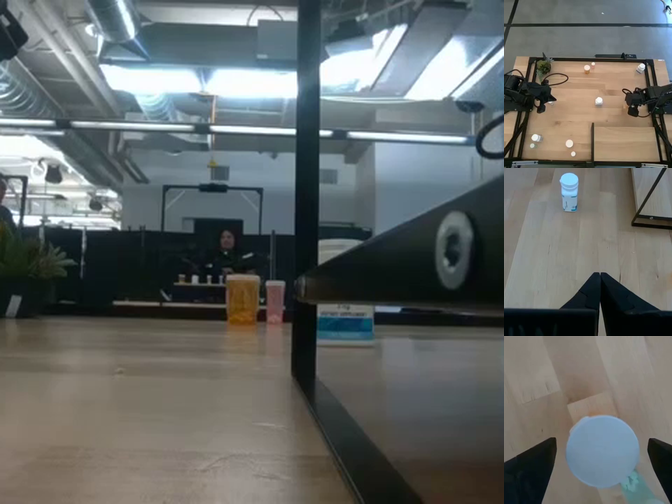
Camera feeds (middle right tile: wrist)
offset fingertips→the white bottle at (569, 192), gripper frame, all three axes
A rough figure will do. 5 centimeters left, 7 centimeters up and 27 centimeters forward
